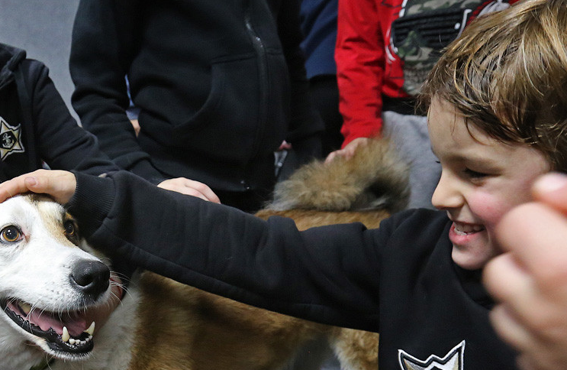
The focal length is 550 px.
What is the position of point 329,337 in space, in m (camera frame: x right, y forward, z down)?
(0.12, 1.47, 0.41)

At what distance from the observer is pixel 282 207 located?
1562mm

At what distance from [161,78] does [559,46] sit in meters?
1.06

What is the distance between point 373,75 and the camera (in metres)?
1.89

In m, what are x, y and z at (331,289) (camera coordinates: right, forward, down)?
(0.08, 1.03, 0.20)

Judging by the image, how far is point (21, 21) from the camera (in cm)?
450

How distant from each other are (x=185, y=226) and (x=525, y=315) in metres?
0.74

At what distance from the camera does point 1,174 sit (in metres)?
1.26

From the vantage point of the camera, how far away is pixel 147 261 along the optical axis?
0.98 meters

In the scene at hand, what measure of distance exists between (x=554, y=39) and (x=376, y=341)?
0.83 metres

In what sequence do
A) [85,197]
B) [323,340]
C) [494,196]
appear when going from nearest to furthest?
[494,196] → [85,197] → [323,340]

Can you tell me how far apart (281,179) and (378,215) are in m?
0.45

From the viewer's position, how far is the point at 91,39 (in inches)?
58.0

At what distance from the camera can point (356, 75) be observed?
1881 millimetres

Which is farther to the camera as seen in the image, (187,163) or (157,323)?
(187,163)

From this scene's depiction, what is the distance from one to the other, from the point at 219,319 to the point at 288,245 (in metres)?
0.38

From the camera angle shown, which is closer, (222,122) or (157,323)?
(157,323)

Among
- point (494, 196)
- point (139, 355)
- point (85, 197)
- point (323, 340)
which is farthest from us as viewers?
point (323, 340)

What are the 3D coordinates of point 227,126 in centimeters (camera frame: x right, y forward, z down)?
(-17, 156, -16)

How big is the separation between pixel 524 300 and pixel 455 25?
151 centimetres

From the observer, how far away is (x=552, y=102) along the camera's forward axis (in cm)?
75

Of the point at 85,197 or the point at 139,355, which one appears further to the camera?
the point at 139,355

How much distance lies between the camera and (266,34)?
1.65 metres
